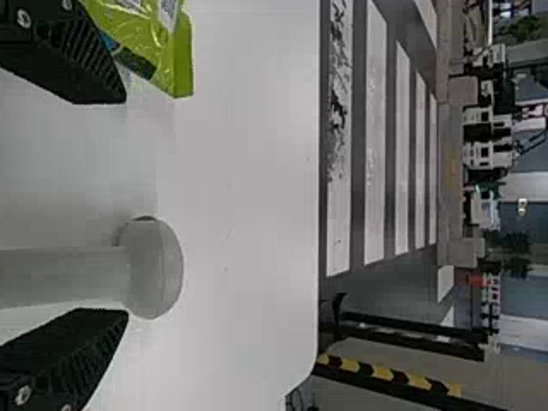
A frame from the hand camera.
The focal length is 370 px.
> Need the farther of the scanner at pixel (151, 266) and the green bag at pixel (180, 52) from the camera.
The green bag.
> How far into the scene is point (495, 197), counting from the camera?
8.30 metres.
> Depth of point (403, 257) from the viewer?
4.14 metres.
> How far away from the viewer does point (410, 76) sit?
4.34 metres.
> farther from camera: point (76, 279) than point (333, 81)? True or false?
False.
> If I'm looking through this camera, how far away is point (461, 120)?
7.25 metres.
